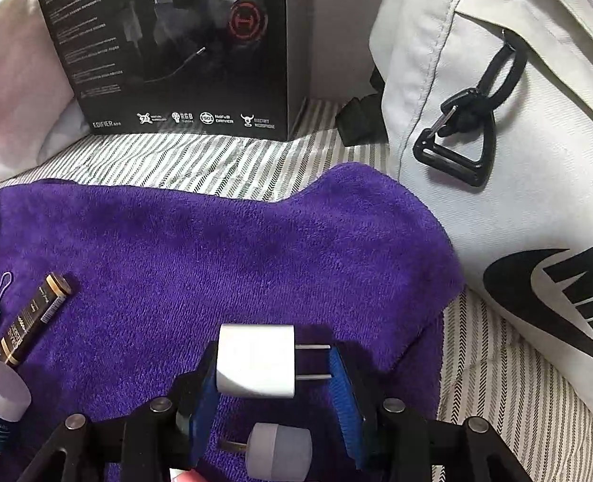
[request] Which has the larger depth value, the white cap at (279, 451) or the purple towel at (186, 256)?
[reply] The purple towel is the farther one.
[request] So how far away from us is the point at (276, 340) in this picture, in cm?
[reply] 10.2 cm or so.
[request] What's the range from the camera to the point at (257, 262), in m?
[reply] Estimated at 0.135 m.
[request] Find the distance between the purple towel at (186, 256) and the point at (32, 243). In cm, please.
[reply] Looks like 14.0 cm.
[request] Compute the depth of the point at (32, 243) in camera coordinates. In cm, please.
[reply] It's about 15.1 cm away.
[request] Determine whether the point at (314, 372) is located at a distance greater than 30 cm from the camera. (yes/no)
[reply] no
